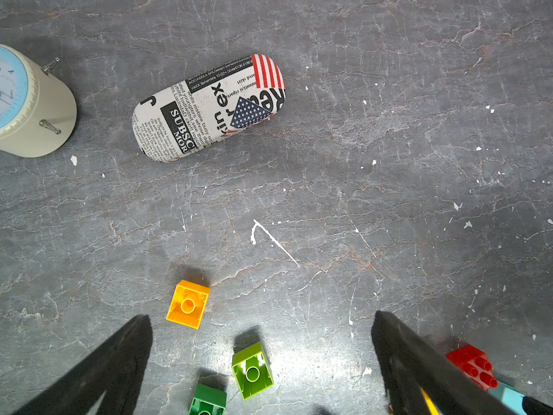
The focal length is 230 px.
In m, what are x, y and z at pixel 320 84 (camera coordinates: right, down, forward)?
(0.052, -0.137, 0.275)

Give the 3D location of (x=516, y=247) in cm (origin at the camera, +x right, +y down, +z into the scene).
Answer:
(28.6, 4.4, 29.9)

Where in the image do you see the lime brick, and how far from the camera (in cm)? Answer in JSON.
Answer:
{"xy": [251, 369], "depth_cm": 22.8}

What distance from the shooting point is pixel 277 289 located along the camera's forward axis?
0.833 feet

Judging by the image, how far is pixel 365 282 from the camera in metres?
0.268

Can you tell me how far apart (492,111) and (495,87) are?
31 millimetres

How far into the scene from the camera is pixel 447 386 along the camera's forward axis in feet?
0.213

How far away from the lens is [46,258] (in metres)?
0.222

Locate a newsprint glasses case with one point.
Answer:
(207, 108)

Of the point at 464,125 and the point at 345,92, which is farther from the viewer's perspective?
the point at 464,125

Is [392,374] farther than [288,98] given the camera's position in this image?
No

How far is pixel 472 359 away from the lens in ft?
0.862

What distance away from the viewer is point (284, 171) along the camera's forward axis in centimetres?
26.2

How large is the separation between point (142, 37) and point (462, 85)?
15.38 inches

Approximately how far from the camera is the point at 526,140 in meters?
0.310

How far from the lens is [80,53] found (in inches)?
9.30

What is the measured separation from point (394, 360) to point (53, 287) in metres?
0.298

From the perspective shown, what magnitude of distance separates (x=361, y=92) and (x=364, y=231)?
0.506ft

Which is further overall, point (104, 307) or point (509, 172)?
point (509, 172)
